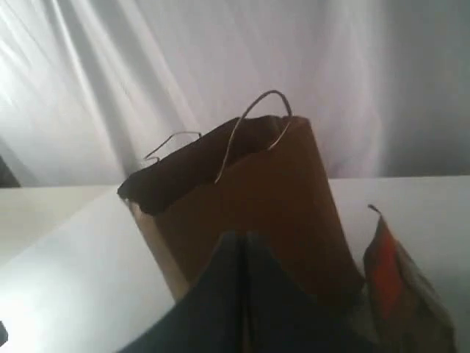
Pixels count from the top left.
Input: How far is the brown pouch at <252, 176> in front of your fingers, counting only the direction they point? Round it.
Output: Approximately 24 cm.
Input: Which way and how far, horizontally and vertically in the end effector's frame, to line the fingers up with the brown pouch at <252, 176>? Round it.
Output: Right: 2 cm; down: 7 cm.
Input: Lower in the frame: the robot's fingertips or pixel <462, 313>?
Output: Pixel <462, 313>.
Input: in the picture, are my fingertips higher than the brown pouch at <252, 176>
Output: No.
